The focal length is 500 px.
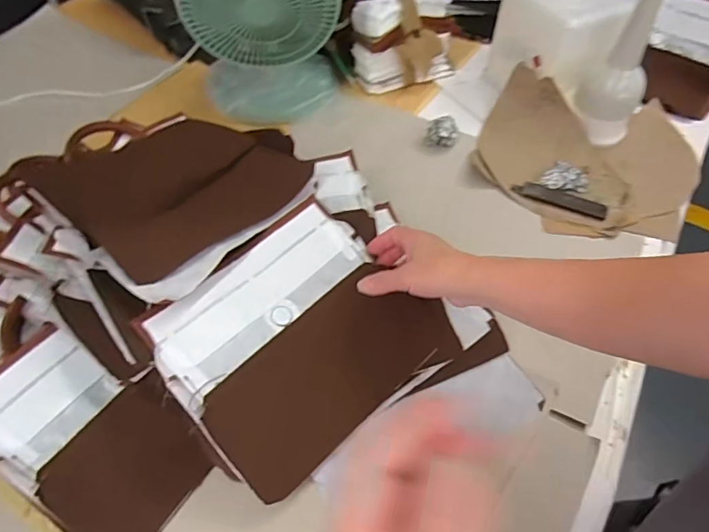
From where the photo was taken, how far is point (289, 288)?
54.3 cm

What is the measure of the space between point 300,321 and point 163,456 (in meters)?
0.190

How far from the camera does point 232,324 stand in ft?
1.679

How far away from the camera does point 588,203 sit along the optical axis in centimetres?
69.5

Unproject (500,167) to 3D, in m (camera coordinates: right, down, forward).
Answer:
(0.221, -0.148, 0.753)

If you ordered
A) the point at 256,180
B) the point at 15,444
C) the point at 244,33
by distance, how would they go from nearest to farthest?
the point at 15,444
the point at 256,180
the point at 244,33

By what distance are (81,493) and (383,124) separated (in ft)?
2.099

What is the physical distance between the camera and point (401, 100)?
84.9cm

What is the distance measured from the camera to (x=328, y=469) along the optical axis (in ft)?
1.675

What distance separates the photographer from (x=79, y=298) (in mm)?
512

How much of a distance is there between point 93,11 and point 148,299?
894mm

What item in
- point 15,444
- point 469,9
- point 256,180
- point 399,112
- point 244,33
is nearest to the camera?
point 15,444

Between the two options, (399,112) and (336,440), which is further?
(399,112)

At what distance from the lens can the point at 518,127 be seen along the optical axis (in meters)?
0.771

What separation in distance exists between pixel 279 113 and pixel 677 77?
669mm

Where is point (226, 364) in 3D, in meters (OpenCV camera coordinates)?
(-0.125, 0.096, 0.493)

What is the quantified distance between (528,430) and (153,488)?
38.6cm

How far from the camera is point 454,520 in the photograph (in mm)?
491

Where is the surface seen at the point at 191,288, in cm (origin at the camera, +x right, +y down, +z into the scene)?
(-15.8, 2.2, 49.3)

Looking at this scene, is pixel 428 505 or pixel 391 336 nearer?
pixel 428 505

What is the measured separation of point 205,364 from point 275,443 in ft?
0.336

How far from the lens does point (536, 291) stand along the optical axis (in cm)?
42.4

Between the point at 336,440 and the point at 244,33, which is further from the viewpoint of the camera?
the point at 244,33
